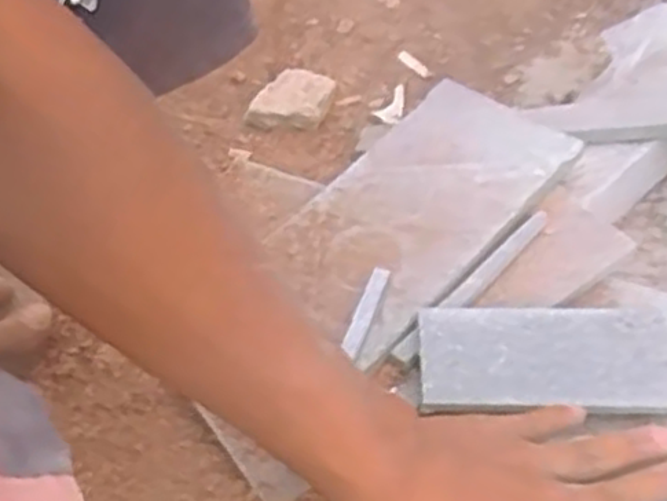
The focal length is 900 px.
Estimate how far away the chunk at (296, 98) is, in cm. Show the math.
Endpoints: (249, 102), (333, 99)
True span ≈ 7.2 cm
Apparent span = √((333 − 249)² + (102 − 99)²) = 84 px
Depth = focal length × true span ÷ apparent span = 900 × 7.2 ÷ 84 = 77.1 cm
